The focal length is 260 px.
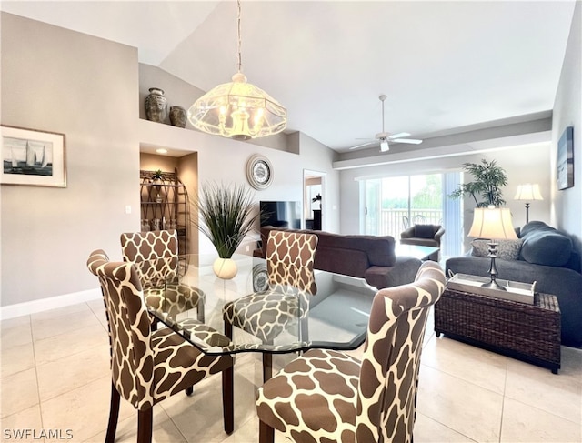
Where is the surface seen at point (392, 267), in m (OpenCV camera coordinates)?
(1.13, 0.52, 2.91)

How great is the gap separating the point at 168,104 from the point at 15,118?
2.09m

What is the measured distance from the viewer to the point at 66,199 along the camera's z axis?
326cm

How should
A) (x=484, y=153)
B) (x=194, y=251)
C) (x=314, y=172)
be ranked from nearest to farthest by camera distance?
(x=194, y=251)
(x=484, y=153)
(x=314, y=172)

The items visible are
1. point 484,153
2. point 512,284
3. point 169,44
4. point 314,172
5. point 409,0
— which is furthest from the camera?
point 314,172

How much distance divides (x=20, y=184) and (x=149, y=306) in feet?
8.85

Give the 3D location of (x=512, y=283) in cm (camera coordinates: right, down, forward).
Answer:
(196, 55, 231)

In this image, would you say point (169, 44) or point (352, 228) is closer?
point (169, 44)

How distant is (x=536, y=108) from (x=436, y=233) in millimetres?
2675

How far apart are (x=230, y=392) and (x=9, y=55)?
13.6 ft

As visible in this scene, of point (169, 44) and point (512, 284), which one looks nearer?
point (512, 284)

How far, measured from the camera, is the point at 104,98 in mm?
3490

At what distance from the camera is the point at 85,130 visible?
337 cm

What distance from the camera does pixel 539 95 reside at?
4.03 meters

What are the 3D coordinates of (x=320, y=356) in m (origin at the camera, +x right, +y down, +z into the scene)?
(0.14, 0.64, 1.25)

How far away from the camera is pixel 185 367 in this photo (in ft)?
4.02

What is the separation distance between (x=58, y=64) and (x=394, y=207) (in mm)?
7259

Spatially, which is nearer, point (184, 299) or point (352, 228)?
point (184, 299)

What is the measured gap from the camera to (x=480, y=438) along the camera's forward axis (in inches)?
52.9

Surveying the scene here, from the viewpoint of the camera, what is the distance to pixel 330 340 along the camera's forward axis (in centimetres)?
123

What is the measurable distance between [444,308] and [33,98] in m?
4.93

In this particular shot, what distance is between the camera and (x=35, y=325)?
2.70 metres

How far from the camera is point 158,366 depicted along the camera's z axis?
1.18 meters
